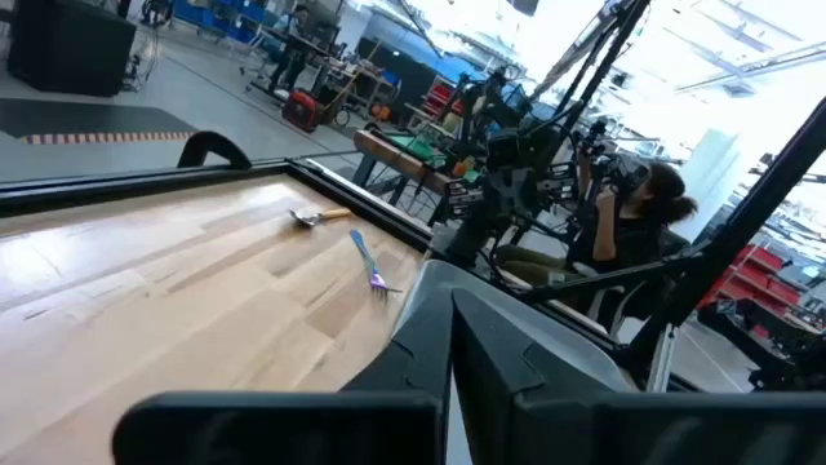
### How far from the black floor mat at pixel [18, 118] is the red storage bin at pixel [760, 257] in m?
6.302 metres

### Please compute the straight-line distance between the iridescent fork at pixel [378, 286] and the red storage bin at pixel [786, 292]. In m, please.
5.489 metres

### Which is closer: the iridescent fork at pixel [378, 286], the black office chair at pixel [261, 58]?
the iridescent fork

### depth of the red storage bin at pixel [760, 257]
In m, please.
4.453 metres

